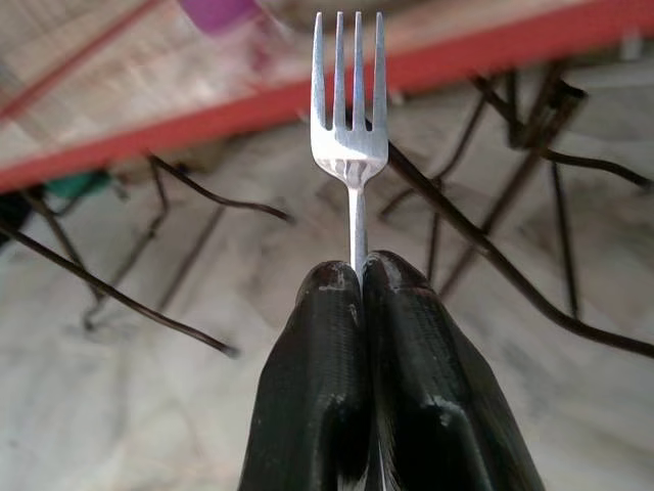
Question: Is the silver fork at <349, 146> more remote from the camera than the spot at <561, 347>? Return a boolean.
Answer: False

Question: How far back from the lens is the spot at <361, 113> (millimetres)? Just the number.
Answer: 128

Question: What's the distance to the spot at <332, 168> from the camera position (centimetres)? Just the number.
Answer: 11.8

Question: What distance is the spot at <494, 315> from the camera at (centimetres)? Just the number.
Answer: 90.2

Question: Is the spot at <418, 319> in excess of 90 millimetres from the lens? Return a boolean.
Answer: False

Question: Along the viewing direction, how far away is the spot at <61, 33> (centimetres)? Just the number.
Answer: 86.5

